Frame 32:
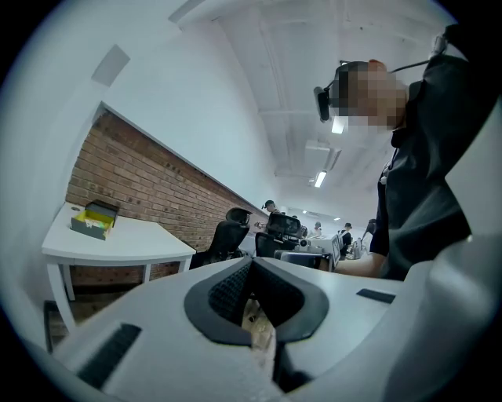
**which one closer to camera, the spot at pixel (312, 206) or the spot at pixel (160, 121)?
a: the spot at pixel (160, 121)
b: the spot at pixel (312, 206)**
a

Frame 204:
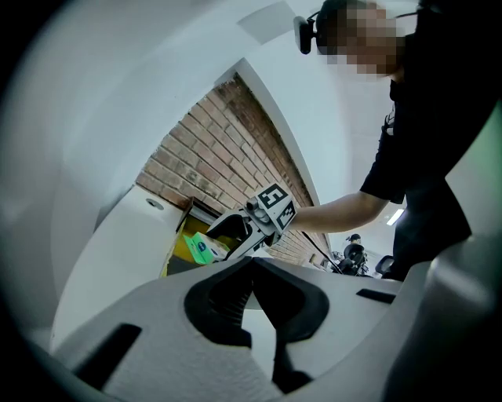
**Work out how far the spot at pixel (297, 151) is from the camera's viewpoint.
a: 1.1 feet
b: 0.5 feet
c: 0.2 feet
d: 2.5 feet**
d

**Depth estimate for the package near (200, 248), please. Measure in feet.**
0.6 feet

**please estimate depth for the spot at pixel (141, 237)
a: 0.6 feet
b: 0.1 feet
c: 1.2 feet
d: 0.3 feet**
a

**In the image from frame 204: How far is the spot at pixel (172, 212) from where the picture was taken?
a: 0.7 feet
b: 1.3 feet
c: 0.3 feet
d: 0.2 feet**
b

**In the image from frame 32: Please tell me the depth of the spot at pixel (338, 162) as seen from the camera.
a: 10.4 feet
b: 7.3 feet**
a

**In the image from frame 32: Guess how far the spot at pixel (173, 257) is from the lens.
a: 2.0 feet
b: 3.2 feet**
a

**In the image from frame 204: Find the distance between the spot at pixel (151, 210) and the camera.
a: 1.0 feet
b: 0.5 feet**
a

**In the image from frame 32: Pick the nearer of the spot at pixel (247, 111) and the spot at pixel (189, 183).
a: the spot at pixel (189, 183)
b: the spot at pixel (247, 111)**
a

